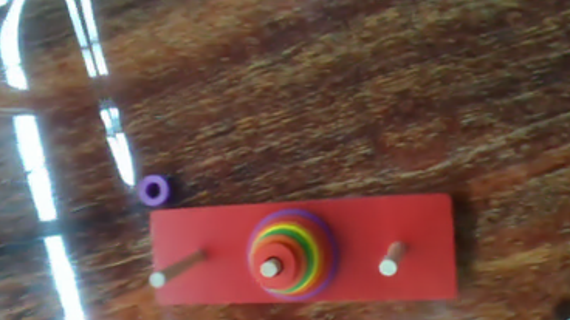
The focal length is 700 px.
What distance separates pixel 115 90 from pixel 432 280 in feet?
0.714

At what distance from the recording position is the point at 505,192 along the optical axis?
1.221 ft

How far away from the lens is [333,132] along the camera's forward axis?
1.293 ft

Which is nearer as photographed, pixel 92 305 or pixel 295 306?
pixel 295 306

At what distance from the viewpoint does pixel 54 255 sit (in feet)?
1.430

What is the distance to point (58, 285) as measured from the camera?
435 millimetres

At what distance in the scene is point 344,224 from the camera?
0.384m

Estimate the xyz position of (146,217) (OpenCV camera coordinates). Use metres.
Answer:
(-0.084, 0.035, 0.421)

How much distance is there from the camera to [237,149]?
16.04 inches

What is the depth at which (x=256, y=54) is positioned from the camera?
40.5 cm

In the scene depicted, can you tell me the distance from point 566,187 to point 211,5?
0.718ft

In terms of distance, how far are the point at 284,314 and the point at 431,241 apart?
95 mm

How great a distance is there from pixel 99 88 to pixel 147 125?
0.129ft

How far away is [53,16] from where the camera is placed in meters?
0.436

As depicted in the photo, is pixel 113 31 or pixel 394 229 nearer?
pixel 394 229

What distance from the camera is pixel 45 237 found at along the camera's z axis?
0.437m

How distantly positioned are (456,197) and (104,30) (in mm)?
230

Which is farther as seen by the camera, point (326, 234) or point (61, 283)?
point (61, 283)

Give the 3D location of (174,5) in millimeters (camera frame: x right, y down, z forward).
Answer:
(-66, -91, 417)

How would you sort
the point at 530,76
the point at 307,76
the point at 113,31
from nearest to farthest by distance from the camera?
the point at 530,76 → the point at 307,76 → the point at 113,31

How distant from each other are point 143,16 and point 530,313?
0.276 m

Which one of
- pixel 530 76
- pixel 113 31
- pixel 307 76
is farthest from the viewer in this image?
pixel 113 31

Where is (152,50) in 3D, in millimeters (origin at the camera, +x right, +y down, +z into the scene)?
(-79, -66, 420)
